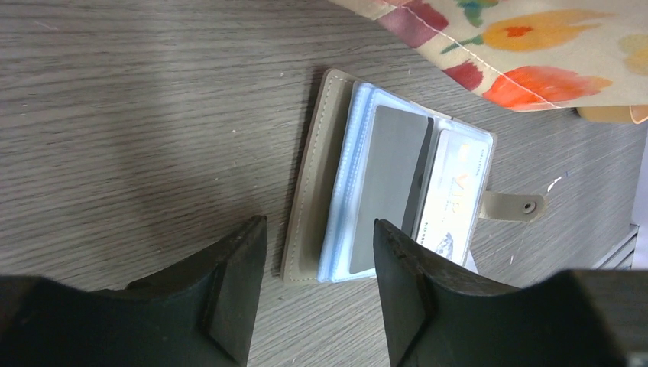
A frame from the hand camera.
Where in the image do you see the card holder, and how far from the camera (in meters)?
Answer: (x=309, y=191), 0.16 meters
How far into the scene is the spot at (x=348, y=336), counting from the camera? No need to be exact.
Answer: 0.20 meters
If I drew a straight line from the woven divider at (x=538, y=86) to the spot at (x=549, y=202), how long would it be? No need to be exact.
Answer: There isn't a woven divider in this view.
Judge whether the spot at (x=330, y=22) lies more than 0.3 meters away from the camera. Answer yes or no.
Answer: No
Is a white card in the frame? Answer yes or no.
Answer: Yes
